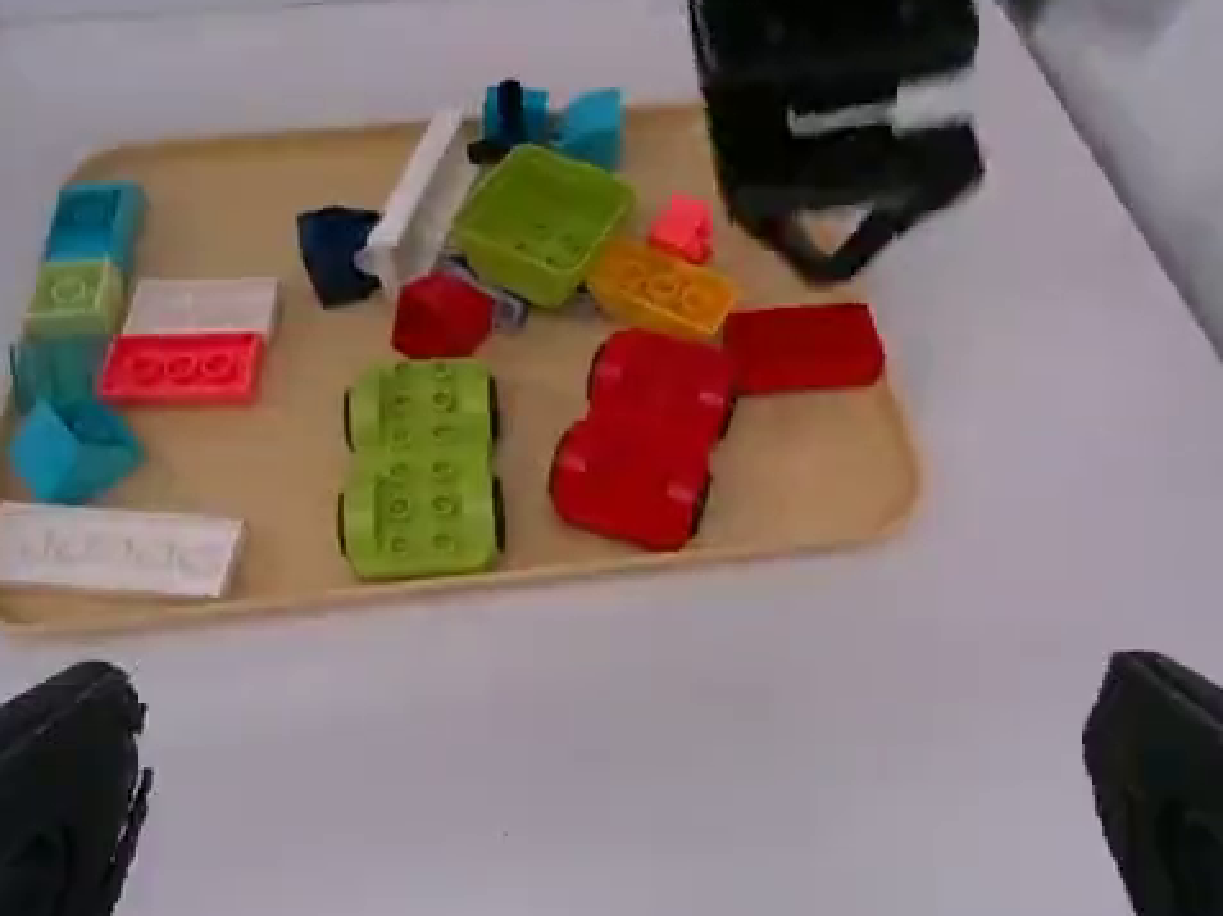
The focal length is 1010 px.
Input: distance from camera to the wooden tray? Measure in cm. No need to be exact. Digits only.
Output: 42
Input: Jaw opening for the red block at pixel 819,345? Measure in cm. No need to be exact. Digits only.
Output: 4
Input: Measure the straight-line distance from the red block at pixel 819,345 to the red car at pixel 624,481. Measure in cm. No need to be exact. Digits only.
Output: 11
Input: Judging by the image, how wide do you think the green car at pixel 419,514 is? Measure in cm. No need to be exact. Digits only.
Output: 6
